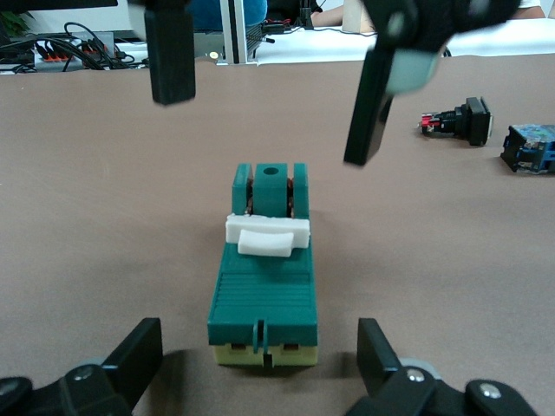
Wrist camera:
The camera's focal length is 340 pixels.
Expressed in the hand's own frame, the displacement to the switch at 264,269 is 4 mm right, 38 mm up and 12 mm back.
